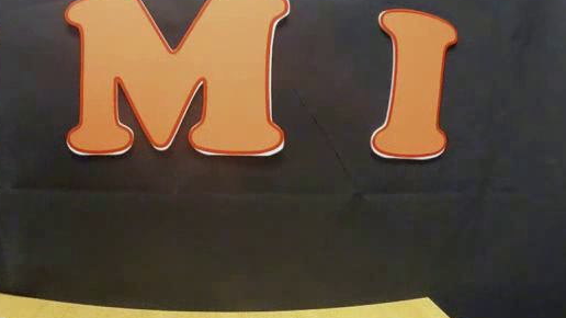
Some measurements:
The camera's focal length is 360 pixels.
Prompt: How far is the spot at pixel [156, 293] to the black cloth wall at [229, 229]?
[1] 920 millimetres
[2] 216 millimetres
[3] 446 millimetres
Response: 2

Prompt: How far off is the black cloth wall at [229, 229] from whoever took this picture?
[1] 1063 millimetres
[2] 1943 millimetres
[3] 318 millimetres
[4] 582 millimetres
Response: 4

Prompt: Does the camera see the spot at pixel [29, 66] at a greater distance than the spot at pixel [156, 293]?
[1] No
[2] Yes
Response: 1

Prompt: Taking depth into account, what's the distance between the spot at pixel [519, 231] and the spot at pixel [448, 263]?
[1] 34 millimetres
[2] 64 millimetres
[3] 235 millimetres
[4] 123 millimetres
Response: 3

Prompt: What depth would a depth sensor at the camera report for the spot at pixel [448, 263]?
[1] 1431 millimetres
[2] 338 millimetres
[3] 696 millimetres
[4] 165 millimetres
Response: 3

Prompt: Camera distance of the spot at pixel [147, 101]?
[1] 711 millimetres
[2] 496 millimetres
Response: 2

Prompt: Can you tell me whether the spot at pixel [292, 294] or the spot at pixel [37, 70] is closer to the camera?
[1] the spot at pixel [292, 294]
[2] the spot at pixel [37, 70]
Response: 2

